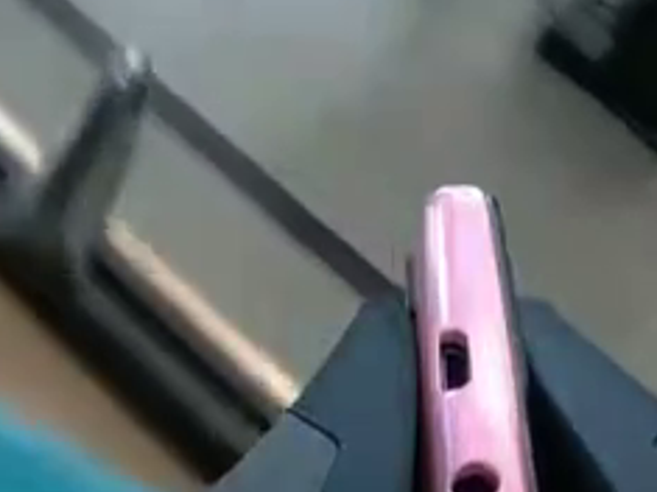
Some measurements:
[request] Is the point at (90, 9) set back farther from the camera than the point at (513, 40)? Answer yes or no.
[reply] no
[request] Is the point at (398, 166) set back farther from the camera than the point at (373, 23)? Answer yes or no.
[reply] no
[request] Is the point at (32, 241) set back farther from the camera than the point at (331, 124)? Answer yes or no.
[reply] no
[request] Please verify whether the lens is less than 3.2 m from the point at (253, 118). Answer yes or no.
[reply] yes
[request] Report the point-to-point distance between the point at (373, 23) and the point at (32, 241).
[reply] 1.84 m
